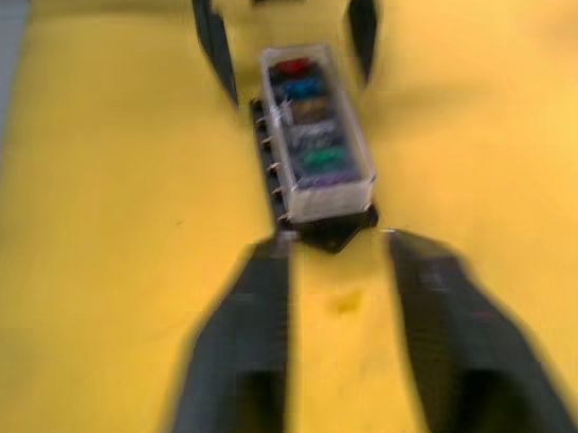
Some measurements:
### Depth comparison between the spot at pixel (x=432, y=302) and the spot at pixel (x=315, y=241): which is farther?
For the spot at pixel (x=432, y=302) versus the spot at pixel (x=315, y=241), the deeper object is the spot at pixel (x=315, y=241).

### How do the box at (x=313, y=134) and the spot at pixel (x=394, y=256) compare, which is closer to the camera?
Between the box at (x=313, y=134) and the spot at pixel (x=394, y=256), the one that comes first in depth is the spot at pixel (x=394, y=256).

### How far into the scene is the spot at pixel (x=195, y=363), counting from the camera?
The picture puts the spot at pixel (x=195, y=363) at a depth of 6.4 cm.

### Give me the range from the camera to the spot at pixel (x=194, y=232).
Along the camera's viewing axis, the spot at pixel (x=194, y=232) is 20.9 cm out.

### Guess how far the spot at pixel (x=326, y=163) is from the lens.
Measured from the camera, the spot at pixel (x=326, y=163) is 19.2 cm away.

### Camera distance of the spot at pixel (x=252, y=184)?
Seen from the camera, the spot at pixel (x=252, y=184) lies at a depth of 22.3 cm.

